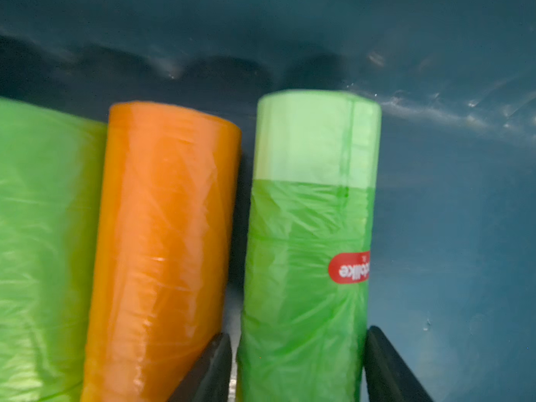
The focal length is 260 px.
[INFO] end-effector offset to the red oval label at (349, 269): Right by 1.7 centimeters, then up by 3.3 centimeters, then back by 0.4 centimeters.
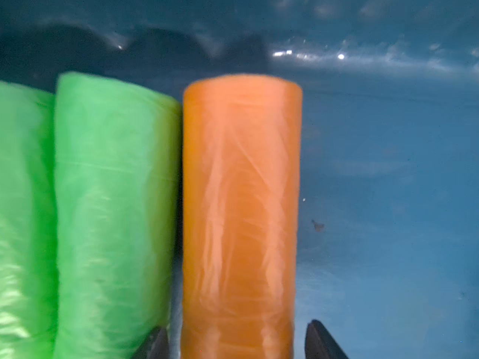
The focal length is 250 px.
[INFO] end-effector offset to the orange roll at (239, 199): Right by 0.2 centimeters, then up by 5.0 centimeters, then forward by 0.4 centimeters.
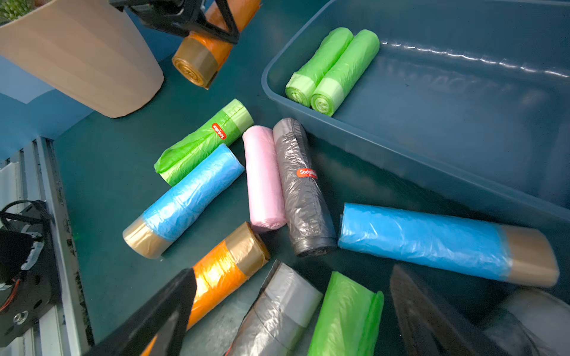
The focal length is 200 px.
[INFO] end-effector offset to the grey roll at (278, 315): Left by 1.0 centimeters, then down by 8.4 centimeters, then forward by 3.5 centimeters.
